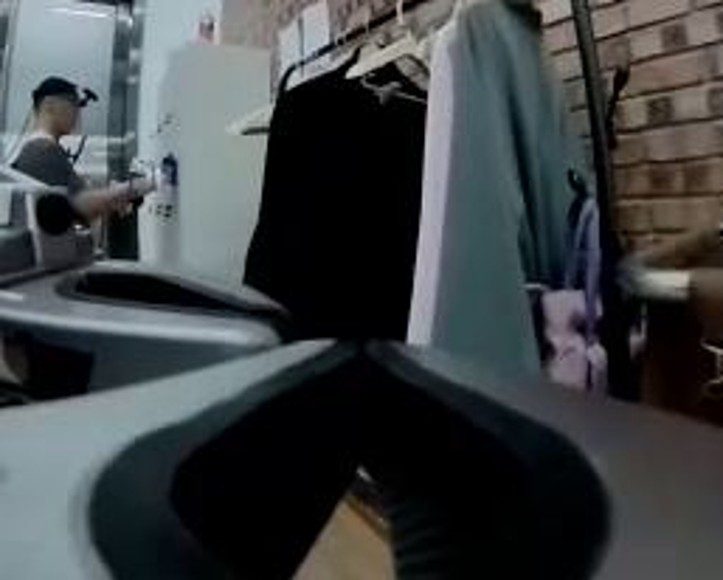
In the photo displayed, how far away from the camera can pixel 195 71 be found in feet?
5.441

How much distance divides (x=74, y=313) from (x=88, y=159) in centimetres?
290.0

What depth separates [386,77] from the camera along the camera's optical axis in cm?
73.4

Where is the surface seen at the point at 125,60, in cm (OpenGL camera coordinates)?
(-160.1, 140.1, -230.5)

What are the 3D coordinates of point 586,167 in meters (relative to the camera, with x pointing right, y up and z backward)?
(0.432, 0.209, -0.734)

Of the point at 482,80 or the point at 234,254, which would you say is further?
the point at 234,254

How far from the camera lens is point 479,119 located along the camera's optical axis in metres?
0.411

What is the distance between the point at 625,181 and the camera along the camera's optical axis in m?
0.681

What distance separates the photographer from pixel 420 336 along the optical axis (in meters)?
0.527

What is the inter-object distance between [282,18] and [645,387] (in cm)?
195.1

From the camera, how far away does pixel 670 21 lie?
0.521 meters

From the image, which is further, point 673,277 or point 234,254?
point 234,254

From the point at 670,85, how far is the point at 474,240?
50.4 cm

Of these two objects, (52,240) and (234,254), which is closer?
(52,240)

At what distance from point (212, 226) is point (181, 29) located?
5.156 ft

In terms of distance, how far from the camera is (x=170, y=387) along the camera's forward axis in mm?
83

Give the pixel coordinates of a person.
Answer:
(57, 150)

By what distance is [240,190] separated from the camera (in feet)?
6.135
